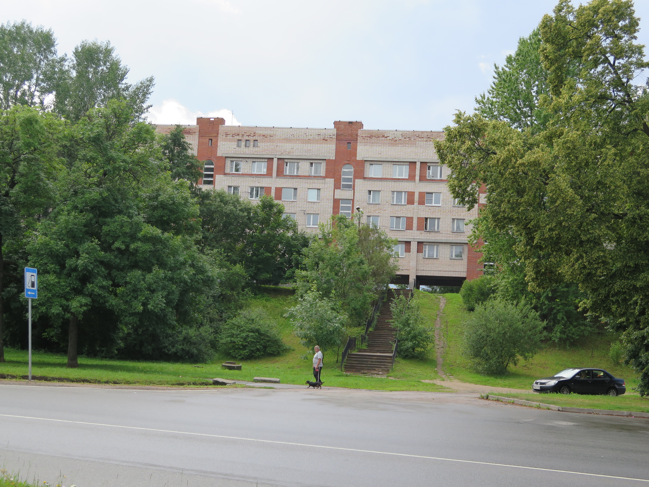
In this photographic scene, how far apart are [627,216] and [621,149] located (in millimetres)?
2421

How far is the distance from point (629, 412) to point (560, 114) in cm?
965

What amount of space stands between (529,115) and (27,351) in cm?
3177

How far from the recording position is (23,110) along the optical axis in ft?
75.7

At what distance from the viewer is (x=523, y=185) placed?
1557cm

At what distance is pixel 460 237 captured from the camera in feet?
174

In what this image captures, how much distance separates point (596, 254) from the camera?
1492 centimetres

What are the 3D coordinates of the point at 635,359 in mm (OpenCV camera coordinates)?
(12420, 4652, 21609)

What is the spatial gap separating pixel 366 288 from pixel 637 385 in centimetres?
1842

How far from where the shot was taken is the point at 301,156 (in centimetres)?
5541

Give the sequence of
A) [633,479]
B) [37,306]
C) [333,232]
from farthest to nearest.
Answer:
1. [333,232]
2. [37,306]
3. [633,479]

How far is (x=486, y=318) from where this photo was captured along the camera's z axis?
3089 cm

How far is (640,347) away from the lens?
68.0ft

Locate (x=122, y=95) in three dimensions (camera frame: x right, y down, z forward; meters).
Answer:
(-15.22, -11.19, 40.81)

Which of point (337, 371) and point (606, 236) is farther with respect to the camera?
point (337, 371)

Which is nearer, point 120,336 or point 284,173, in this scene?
point 120,336

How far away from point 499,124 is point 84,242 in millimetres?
16283

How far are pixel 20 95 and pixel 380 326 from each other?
103 feet

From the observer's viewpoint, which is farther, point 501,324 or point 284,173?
point 284,173

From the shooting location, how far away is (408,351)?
3462 cm

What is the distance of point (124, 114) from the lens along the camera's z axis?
23203 mm

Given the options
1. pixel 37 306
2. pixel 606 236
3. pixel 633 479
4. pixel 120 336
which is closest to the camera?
pixel 633 479

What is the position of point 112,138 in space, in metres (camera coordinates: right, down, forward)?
(-9.29, -4.59, 23.67)
